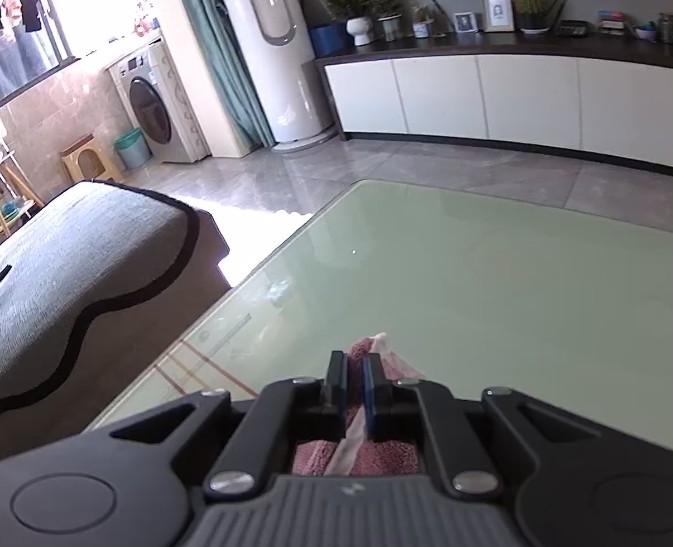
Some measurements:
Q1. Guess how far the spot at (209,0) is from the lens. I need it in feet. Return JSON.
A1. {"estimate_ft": 5.4}

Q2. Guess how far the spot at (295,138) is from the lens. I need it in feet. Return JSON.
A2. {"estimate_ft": 6.7}

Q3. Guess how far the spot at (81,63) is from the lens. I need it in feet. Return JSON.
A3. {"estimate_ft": 8.3}

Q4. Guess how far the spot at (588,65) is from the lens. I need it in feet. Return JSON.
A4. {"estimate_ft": 3.4}

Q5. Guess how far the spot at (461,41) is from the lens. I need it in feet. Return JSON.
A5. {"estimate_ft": 4.5}

